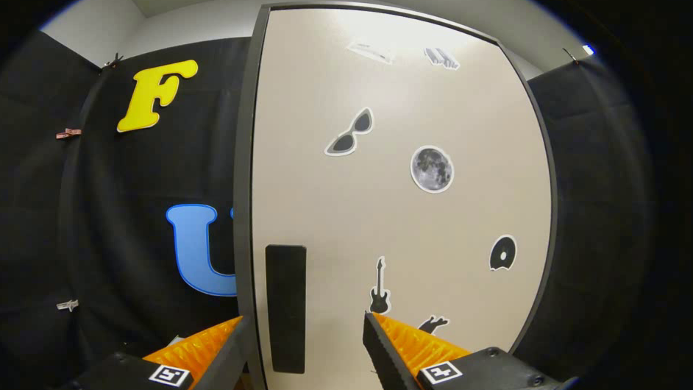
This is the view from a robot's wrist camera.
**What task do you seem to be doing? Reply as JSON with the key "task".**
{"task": "probably reaching toward a door to open it"}

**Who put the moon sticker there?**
Can't tell from a photo.

**How much distance separates the camera from the spot at pixel (321, 279)? Answer in a sentence.**
The range from the camera to the spot at pixel (321, 279) is 18.9 centimeters.

**Tell me the distance from the camera to the door at (398, 236). Answer in a sentence.**
The distance between the camera and the door at (398, 236) comes out to 20.1 centimeters.

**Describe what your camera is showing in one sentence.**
A pale, dark-framed panel decorated with stickers, including a moon, sunglasses and a guitar, stands in front of black curtains, with my orange-tipped gripper fingers at the bottom of the view.

**The spot at pixel (175, 232) further away than the spot at pixel (321, 348)?**
Yes.

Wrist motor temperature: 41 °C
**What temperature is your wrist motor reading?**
41 °C

